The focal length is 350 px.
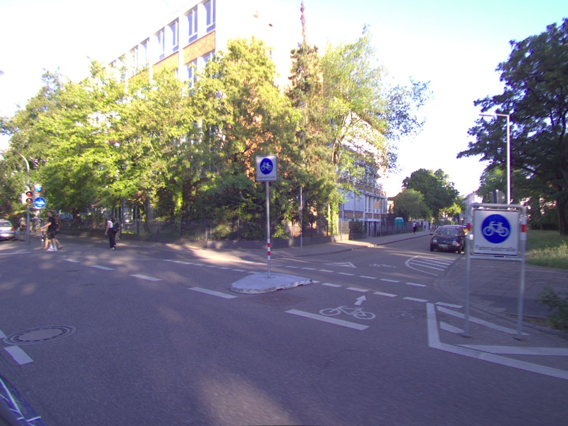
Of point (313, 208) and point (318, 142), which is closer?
point (313, 208)

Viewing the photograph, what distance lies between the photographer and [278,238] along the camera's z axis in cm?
1970

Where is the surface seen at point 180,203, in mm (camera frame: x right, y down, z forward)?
(-6219, -547, 21205)

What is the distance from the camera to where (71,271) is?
1046cm

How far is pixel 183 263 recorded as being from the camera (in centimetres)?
1291

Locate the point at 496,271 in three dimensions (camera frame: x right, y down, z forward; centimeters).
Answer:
(666, 177, 1107)

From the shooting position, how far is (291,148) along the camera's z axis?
18963mm

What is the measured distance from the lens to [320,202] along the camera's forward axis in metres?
21.3

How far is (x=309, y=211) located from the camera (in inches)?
832

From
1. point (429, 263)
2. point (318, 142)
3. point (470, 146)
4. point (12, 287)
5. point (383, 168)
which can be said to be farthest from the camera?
point (470, 146)

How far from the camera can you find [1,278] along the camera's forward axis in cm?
932

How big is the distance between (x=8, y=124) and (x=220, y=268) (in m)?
28.9

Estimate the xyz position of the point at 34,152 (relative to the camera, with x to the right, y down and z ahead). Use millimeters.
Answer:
(-20381, -4819, 29065)

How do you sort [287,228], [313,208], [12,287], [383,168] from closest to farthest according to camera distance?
[12,287] < [287,228] < [313,208] < [383,168]

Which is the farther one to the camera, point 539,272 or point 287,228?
point 287,228

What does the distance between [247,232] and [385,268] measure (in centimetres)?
825

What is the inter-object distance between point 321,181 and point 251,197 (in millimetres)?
4305

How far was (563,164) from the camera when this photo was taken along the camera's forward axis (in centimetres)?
2675

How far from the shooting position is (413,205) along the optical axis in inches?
2220

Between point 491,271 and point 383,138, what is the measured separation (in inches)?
587

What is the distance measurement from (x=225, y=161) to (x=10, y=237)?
53.3 ft

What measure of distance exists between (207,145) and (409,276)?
573 inches

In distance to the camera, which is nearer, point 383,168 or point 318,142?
point 318,142
